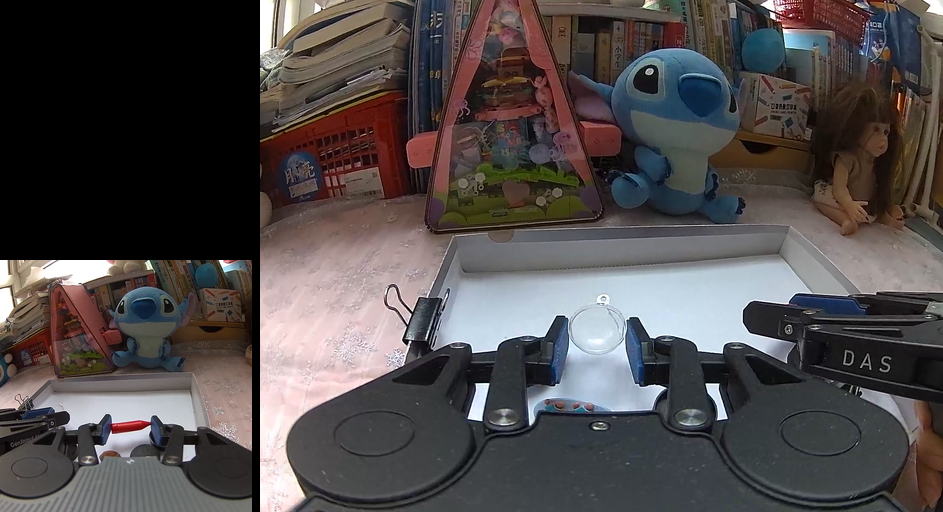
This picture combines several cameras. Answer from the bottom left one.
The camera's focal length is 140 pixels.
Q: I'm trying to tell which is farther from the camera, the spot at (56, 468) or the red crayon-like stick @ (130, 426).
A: The red crayon-like stick @ (130, 426).
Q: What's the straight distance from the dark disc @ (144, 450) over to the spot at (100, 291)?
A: 432 mm.
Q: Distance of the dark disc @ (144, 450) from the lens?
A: 146 mm.
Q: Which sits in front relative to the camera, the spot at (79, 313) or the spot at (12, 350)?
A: The spot at (79, 313).
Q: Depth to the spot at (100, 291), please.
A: 365 mm.
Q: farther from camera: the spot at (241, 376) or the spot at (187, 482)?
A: The spot at (241, 376).
